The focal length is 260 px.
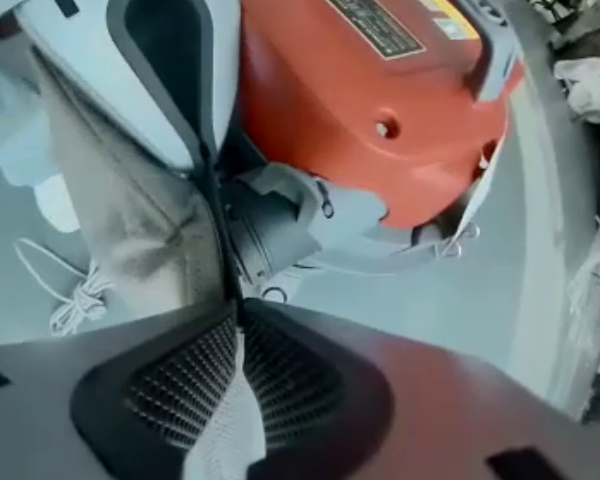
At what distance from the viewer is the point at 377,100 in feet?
0.38

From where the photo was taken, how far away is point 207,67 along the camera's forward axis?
100 millimetres

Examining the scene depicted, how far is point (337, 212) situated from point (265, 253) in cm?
4.5

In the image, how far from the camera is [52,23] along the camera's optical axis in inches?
1.63

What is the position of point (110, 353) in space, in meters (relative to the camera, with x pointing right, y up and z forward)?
(-0.052, -0.036, 0.063)

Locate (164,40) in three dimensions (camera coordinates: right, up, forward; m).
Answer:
(-0.064, 0.096, 0.090)

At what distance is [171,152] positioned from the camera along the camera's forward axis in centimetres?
10.1

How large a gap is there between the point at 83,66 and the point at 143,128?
0.03m

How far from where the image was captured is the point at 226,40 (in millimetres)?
96

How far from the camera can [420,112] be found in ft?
0.40

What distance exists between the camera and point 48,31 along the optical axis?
0.04 metres

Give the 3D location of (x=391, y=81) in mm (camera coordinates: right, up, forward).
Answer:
(51, 78, 117)

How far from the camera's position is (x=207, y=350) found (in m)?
0.09

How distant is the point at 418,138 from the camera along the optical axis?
0.395 feet

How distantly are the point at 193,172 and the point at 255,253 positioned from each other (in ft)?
0.18
